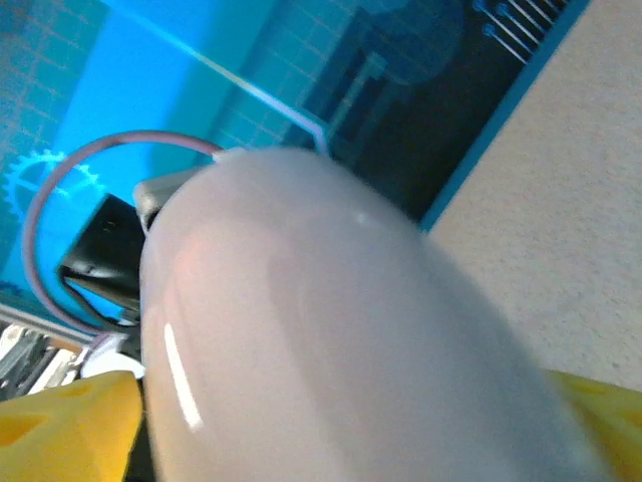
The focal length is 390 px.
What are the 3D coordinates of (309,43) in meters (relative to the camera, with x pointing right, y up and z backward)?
(-0.020, 0.316, -0.613)

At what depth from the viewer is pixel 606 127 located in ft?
1.52

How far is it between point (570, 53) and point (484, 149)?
0.18m

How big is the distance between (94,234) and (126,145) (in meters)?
0.47

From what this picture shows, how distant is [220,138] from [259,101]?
3.40 inches

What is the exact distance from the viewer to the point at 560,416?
7.9cm

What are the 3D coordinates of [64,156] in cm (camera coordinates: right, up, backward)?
(-40.7, 14.0, -61.4)

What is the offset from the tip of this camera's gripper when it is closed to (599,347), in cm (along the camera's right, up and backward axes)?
(25.4, -6.0, -26.5)

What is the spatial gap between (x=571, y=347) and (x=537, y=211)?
0.621 feet

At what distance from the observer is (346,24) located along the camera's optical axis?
612mm

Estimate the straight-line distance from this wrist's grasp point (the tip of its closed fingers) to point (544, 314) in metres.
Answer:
0.41

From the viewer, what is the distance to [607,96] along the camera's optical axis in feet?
1.59

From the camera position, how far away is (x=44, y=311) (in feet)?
2.31

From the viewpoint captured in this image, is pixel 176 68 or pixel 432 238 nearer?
pixel 176 68

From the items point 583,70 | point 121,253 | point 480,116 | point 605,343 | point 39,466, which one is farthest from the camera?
point 480,116

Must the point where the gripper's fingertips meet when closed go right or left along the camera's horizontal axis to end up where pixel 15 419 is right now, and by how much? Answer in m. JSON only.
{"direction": "left", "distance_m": 0.058}

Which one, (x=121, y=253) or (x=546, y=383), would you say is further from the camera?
(x=121, y=253)

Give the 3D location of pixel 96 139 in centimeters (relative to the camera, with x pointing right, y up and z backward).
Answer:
(-35.4, 16.6, -61.0)

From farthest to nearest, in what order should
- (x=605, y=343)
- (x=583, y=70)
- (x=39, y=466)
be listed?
1. (x=583, y=70)
2. (x=605, y=343)
3. (x=39, y=466)

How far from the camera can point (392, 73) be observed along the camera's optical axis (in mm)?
651

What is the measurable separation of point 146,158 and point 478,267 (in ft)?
1.77

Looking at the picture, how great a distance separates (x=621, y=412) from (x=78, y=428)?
9.8 centimetres

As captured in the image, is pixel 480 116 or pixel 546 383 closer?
pixel 546 383

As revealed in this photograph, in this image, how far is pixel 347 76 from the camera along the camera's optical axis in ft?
2.10

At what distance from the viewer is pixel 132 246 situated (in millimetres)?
232

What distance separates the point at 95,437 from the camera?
3.04 inches

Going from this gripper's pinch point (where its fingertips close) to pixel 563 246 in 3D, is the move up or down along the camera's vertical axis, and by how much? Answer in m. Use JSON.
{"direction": "up", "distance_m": 0.033}
